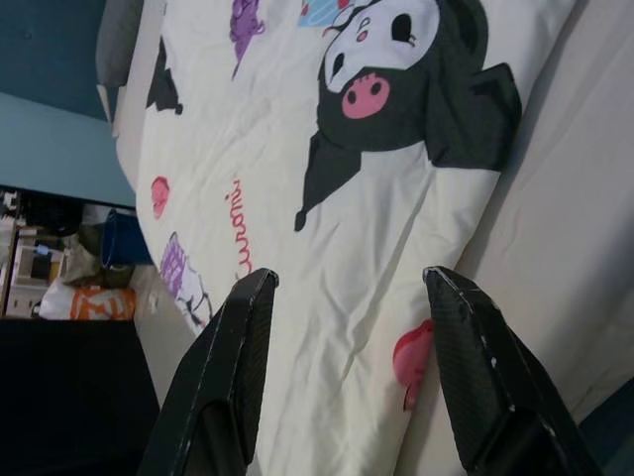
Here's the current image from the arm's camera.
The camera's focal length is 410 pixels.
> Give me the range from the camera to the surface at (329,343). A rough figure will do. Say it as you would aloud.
Three hundred seven millimetres
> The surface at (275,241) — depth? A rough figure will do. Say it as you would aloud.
Three hundred seventy-three millimetres
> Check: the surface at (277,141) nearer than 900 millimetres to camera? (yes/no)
Yes
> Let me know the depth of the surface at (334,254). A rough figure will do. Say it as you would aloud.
Three hundred nine millimetres
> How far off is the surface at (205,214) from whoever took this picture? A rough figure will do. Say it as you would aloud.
Five hundred nine millimetres
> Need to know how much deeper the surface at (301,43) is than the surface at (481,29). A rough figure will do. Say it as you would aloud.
One hundred eighteen millimetres
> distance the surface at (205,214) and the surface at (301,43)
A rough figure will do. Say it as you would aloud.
Two hundred thirty-six millimetres
